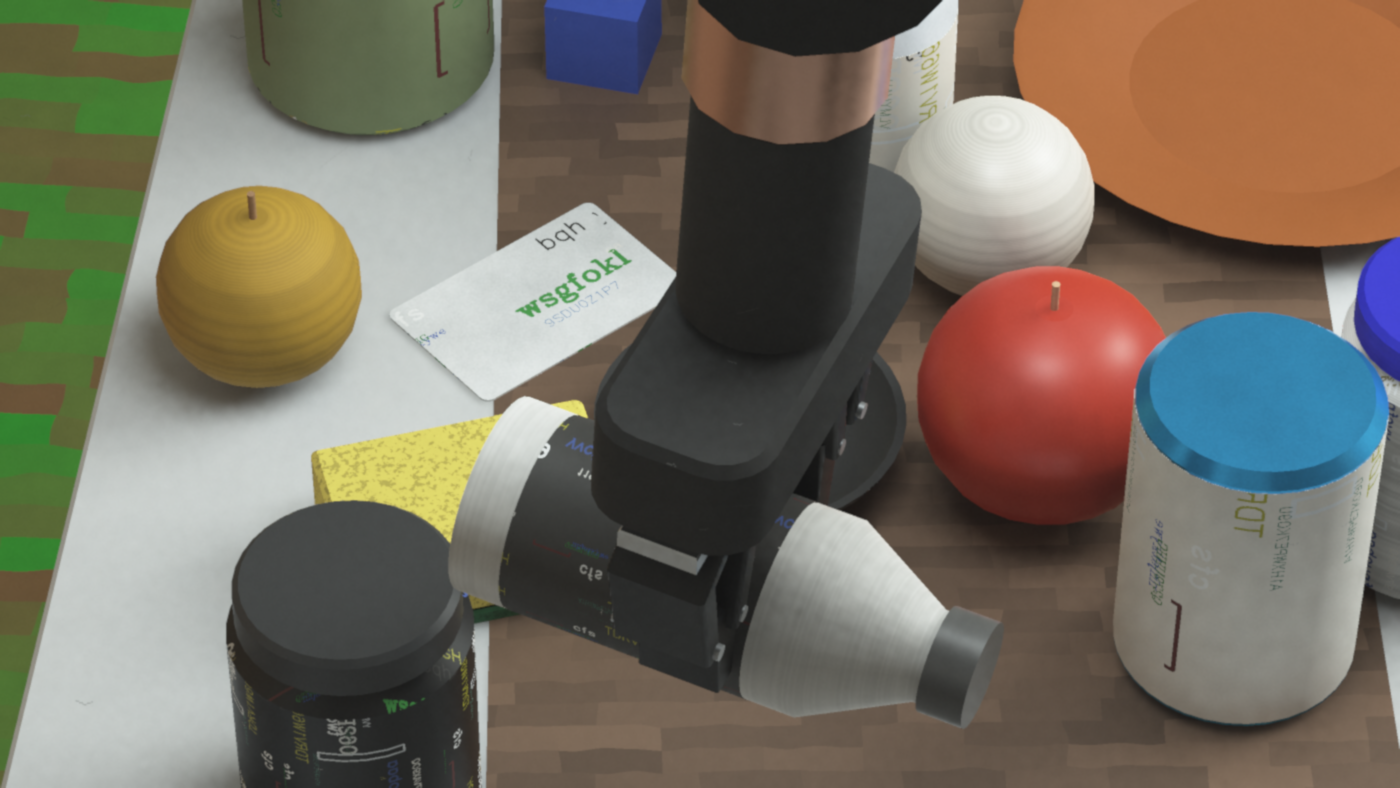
Does the ball at pixel [996, 191] fall at a range of less than 2 ft from the camera? True or false? -> False.
what is distance of the bottle at pixel [801, 600] to the camera
No need to be exact. -> Approx. 4 ft.
Depth to the can at pixel [1248, 516], please. No need to be exact. -> Approx. 4 ft.
The jar at pixel [352, 654] closer than 7.9 ft to the lens? True or false? -> True.
Depth to point [966, 179], please. No need to be exact. -> Approx. 5 ft.
